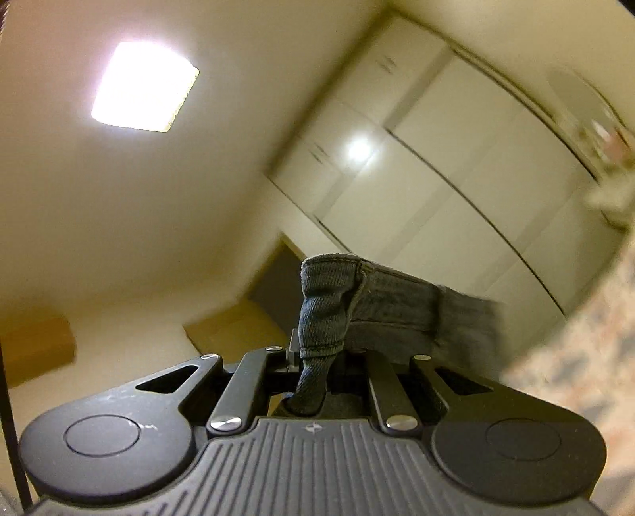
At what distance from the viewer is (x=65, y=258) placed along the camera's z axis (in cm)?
141.3

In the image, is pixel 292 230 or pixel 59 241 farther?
pixel 292 230

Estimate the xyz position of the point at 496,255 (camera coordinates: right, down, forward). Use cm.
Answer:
(124.5, -10.0, 171.5)

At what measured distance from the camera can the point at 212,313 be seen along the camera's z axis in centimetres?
244.1

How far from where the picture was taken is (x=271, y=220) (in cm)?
236.5

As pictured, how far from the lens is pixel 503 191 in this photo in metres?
1.592

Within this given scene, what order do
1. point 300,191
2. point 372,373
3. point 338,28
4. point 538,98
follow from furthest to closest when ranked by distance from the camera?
point 300,191, point 338,28, point 538,98, point 372,373

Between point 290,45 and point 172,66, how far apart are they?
0.783 meters

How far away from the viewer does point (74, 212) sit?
1.286 meters

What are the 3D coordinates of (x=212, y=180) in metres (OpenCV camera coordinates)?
(-0.692, -0.625, 1.937)

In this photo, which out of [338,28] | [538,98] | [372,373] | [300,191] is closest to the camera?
[372,373]

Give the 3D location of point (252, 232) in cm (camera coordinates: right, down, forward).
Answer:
(-49.7, -31.8, 247.1)

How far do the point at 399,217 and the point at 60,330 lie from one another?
101.80 inches

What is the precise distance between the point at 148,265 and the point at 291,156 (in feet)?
4.581

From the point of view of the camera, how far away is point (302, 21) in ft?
4.436

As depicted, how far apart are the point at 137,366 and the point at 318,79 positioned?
8.048 feet

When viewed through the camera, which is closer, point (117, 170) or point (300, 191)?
point (117, 170)

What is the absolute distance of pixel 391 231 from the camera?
1.990 m

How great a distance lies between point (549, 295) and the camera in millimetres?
1562

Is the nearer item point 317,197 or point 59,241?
point 59,241

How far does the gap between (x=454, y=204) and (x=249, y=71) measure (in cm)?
153.2

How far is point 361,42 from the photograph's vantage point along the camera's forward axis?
1702 mm

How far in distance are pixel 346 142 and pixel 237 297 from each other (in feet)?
5.470
